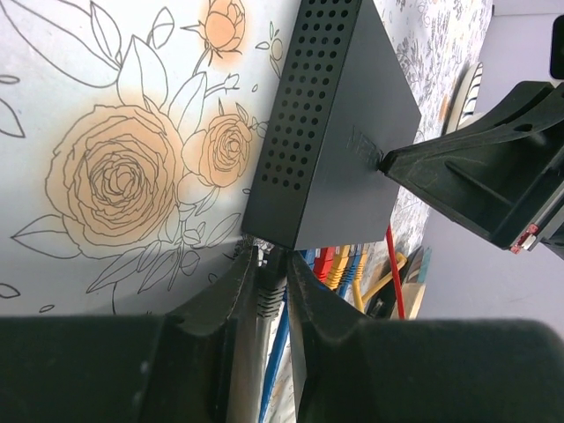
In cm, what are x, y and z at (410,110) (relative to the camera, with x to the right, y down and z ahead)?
(8.7, -6.7, 22.2)

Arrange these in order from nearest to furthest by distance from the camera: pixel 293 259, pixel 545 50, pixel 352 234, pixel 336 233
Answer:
pixel 293 259 → pixel 336 233 → pixel 352 234 → pixel 545 50

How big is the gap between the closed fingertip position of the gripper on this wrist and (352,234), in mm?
59

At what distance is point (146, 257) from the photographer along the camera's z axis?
0.105 meters

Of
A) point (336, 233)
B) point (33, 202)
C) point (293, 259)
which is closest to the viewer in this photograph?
point (33, 202)

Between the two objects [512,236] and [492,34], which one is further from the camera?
[492,34]

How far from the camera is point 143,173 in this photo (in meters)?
0.096

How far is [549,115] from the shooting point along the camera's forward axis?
19.1 cm

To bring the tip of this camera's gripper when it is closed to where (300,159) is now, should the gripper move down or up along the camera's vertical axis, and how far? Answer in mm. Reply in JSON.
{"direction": "up", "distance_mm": 38}

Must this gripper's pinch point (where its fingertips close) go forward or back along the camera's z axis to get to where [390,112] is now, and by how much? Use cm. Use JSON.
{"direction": "forward", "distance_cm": 3.9}

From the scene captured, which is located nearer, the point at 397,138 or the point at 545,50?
the point at 397,138

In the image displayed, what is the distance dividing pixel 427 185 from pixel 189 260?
14.7 centimetres

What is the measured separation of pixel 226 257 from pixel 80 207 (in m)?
0.066

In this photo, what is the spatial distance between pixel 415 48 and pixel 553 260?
0.592m

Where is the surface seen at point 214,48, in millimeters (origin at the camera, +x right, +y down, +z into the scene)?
(-18, -51, 104)

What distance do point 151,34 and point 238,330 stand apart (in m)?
0.074

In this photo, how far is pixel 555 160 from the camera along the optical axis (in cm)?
19.3

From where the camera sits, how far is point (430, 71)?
352 millimetres

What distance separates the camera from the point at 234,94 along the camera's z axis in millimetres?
118

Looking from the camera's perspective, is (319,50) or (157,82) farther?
(319,50)

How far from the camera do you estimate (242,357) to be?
7.7 cm

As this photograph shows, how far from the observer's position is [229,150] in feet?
0.405

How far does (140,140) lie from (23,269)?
0.134 ft

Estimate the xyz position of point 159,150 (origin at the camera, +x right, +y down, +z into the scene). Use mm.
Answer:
(-33, -18, 98)

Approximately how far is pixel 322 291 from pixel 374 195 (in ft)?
0.406

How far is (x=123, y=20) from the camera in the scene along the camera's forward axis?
0.079 m

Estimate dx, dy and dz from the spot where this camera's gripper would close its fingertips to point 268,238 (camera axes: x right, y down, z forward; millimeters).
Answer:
(-1, -9, -15)
